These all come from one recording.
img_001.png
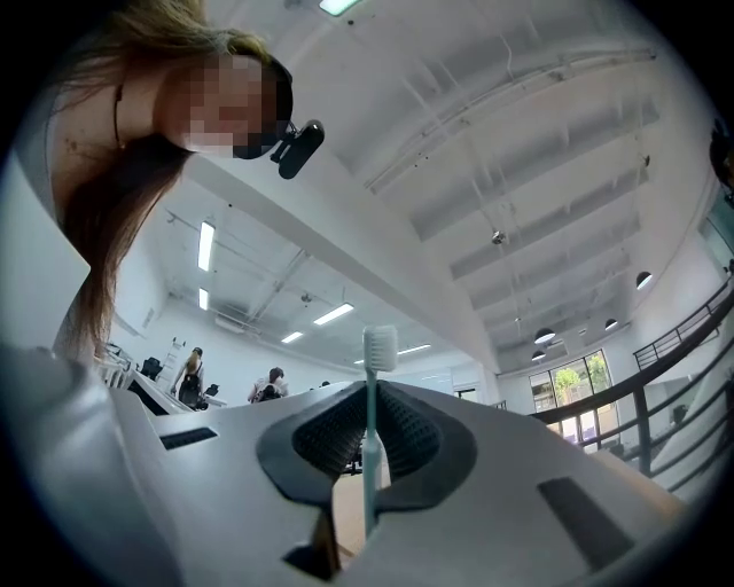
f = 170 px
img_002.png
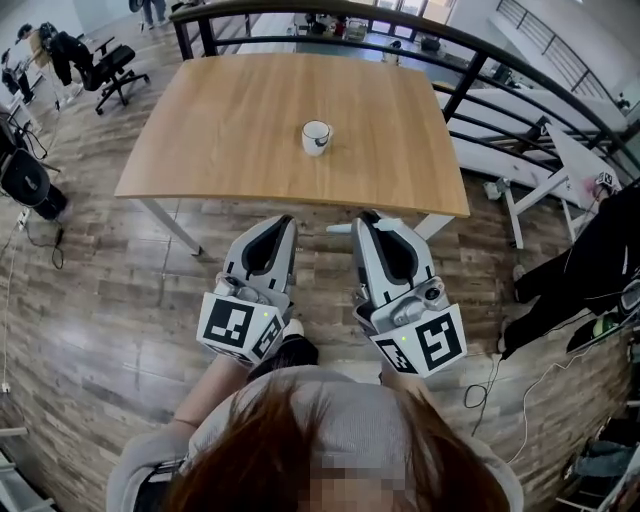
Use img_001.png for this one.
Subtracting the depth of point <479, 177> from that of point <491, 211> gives 0.40 m.
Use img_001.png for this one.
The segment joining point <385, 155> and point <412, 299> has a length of 1.73 m.
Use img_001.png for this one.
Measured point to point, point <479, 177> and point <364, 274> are 2.27 m apart.
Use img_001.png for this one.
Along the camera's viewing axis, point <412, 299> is 1.84 m out.
